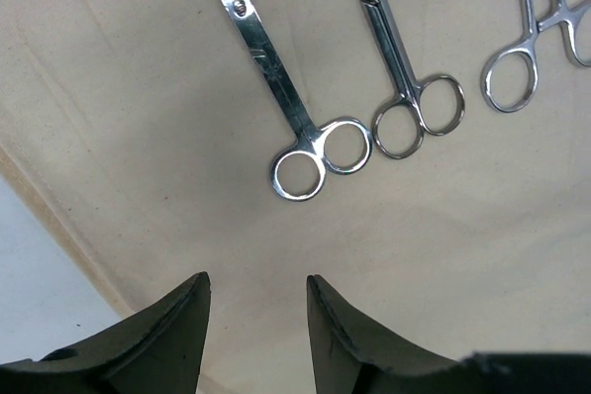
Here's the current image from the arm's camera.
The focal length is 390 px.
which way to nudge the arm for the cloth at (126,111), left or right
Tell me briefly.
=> Easy: left.
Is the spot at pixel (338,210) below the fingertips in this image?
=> No.
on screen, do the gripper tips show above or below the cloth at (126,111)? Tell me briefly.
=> In the picture, the gripper tips are below the cloth at (126,111).
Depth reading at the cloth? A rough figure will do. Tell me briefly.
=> About 168 millimeters from the camera.
